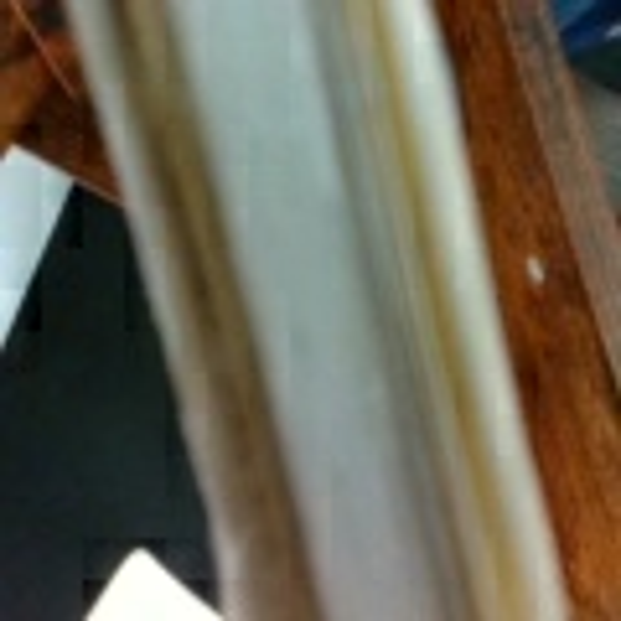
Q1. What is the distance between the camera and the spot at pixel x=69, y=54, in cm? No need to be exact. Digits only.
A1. 32

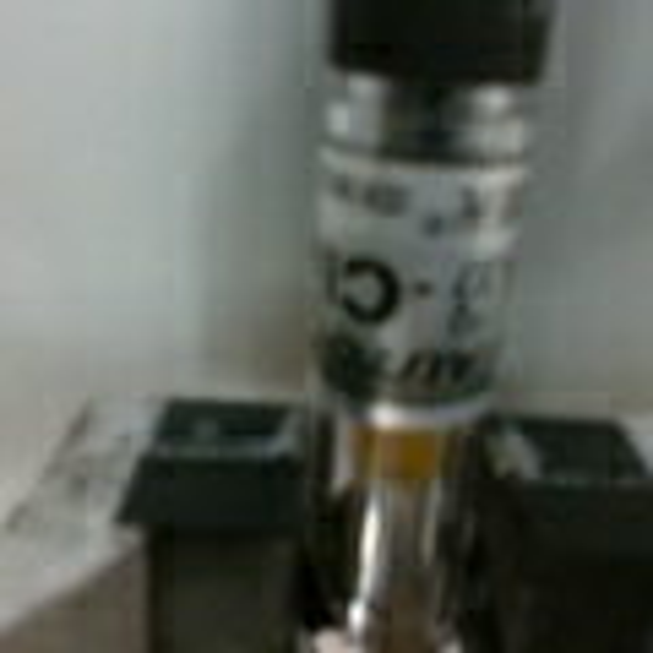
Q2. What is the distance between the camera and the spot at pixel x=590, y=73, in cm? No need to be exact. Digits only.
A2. 13

